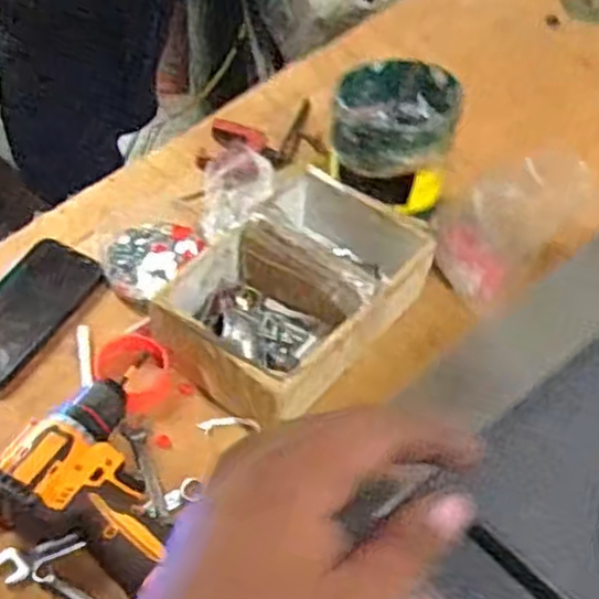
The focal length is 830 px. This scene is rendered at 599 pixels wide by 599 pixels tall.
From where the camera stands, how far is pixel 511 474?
0.371 meters

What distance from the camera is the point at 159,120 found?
5.853 feet

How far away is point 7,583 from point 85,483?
0.100 meters

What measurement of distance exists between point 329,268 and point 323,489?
0.449 m

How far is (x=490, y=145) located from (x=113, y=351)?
19.61 inches

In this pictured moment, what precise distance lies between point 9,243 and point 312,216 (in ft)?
0.991

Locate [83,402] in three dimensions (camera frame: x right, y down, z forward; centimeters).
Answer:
(-18.1, 8.5, 66.8)

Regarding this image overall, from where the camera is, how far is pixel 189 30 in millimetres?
1745

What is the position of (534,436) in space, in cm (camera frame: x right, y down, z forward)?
(10.4, 6.3, 38.6)

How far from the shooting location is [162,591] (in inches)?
11.19

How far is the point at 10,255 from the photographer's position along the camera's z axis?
0.802 metres

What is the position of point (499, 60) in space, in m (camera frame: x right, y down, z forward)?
(0.226, -0.274, 1.059)

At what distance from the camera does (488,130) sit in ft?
3.275

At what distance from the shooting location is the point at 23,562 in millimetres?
609

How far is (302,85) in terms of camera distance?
38.54 inches

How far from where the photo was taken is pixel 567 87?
103.6 cm

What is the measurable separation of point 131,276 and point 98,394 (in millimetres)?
156

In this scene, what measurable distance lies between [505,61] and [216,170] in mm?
419
